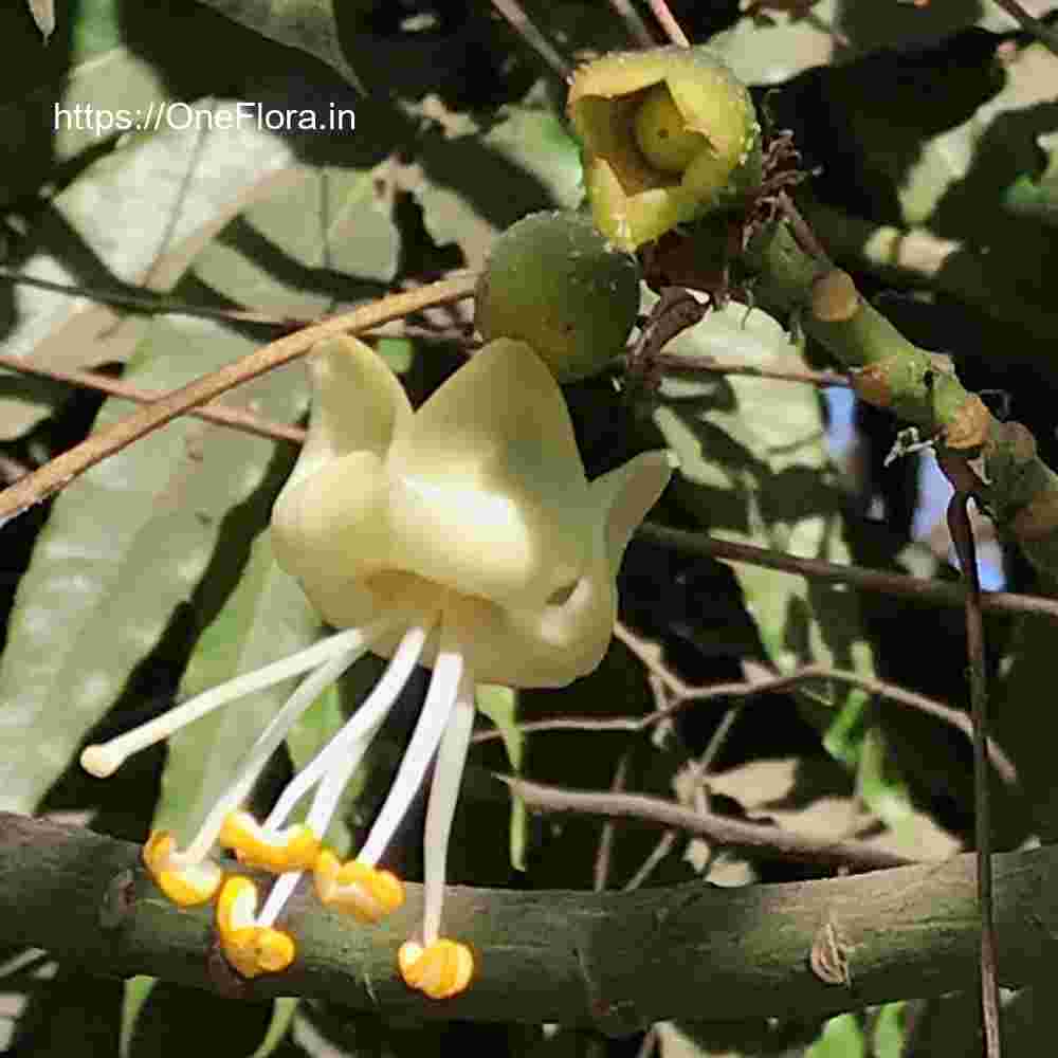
> Report the depth value at the white stamen filament at (340, 761). (in millimeters) Roughly is fine. Number only.
261
> Could you estimate how far the spot at pixel (1033, 760) is from the camera? (in millimeters) Roughly is fine. Number only.
361
> Which of these is closer to the viewer: the spot at pixel (1040, 211) or the pale yellow petal at (492, 482)?
pale yellow petal at (492, 482)
> how about the spot at pixel (92, 129), is it farther than 100 mm from the camera
Yes.
> What depth would a depth sensor at the camera report for the spot at pixel (242, 635)? (in millimeters) Roughly is fine. Number only.
338
> Q: distance between the pale yellow petal at (492, 482) and the white stamen filament at (340, 761)? (in millimeters) Roughly is fine. Number only.
26
